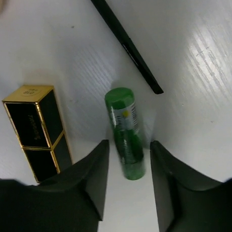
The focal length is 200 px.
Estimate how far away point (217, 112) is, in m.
0.130
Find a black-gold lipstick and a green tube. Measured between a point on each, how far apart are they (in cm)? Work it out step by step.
Black-gold lipstick: pixel (36, 128), depth ≈ 12.6 cm
Green tube: pixel (124, 123), depth ≈ 12.2 cm
Difference across the image ≈ 5.6 cm
Depth difference = 12.6 − 12.2 = 0.4 cm
Total distance = √(difference across the image² + depth difference²) = √(5.6² + 0.4²) = 5.6 cm
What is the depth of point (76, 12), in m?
0.106
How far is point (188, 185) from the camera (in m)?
0.067
